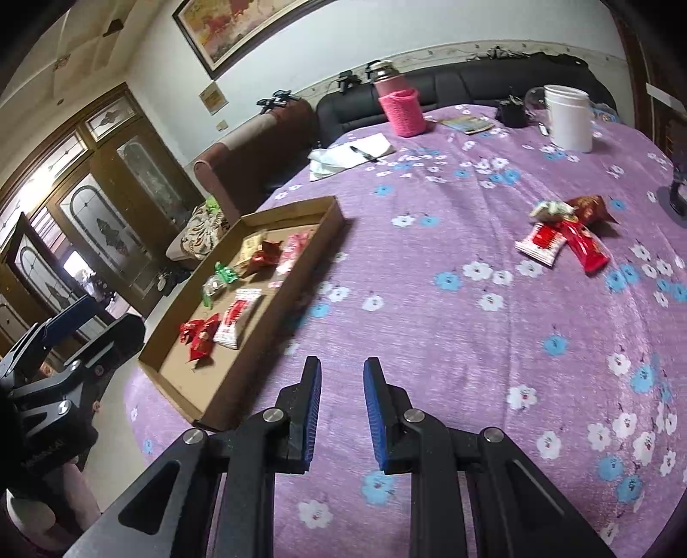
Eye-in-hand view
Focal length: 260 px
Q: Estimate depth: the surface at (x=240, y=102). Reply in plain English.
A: Looking through the camera, the surface at (x=240, y=102) is about 68.6 inches away.
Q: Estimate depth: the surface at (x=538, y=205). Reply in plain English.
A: Looking through the camera, the surface at (x=538, y=205) is about 7.7 inches away.
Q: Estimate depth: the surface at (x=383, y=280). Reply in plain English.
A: Looking through the camera, the surface at (x=383, y=280) is about 9.7 inches away.
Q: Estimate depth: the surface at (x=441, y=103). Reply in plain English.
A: Looking through the camera, the surface at (x=441, y=103) is about 40.5 inches away.
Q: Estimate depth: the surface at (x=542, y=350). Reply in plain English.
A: Looking through the camera, the surface at (x=542, y=350) is about 5.5 inches away.
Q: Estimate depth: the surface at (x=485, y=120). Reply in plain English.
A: Looking through the camera, the surface at (x=485, y=120) is about 16.2 inches away.
